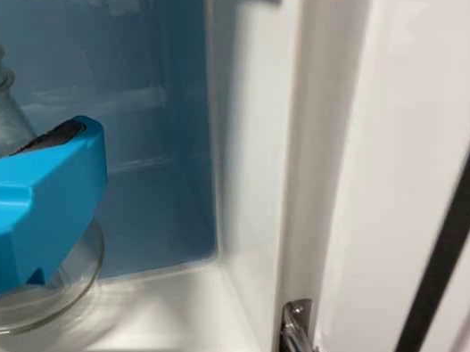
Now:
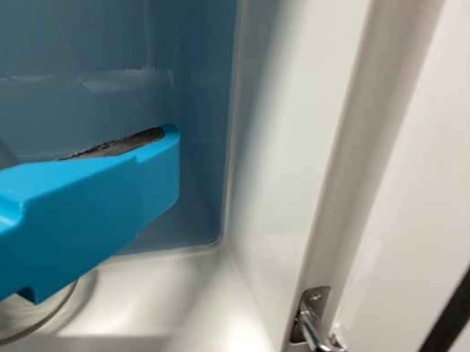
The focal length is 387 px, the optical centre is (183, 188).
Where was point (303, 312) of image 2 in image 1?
[288, 325]
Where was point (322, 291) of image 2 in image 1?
[304, 304]
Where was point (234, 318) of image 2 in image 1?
[227, 332]
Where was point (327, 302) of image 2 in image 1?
[311, 315]
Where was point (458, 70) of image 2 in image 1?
[389, 78]
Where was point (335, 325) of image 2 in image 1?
[317, 337]
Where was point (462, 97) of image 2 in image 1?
[395, 104]
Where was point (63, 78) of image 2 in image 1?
[62, 103]
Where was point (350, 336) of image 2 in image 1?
[330, 346]
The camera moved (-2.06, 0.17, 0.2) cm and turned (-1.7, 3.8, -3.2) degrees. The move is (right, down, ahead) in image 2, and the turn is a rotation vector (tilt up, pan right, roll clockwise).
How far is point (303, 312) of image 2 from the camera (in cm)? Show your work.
Same point in image 1: (288, 325)
Lens distortion: small
Corrected for the turn = (288, 325) rotated by (1.7, -3.8, 3.2) degrees = (253, 315)
Disparity in x = 253 − 303 = -50 px
Pixels from centre = 253 − 183 = 70 px
Depth = (focal length × move right − pixels from centre × move ahead) / disparity = (387 × (-2.06) − 70 × 0.2) / (-50) = (-797.22 − 14) / (-50) = -811.22 / (-50) = 16.2 cm
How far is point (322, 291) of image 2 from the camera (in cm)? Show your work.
Same point in image 1: (304, 304)
Lens distortion: small
Corrected for the turn = (304, 304) rotated by (1.7, -3.8, 3.2) degrees = (269, 295)
Disparity in x = 269 − 322 = -53 px
Pixels from centre = 269 − 183 = 86 px
Depth = (focal length × move right − pixels from centre × move ahead) / disparity = (387 × (-2.06) − 86 × 0.2) / (-53) = (-797.22 − 17.2) / (-53) = -814.42 / (-53) = 15.4 cm
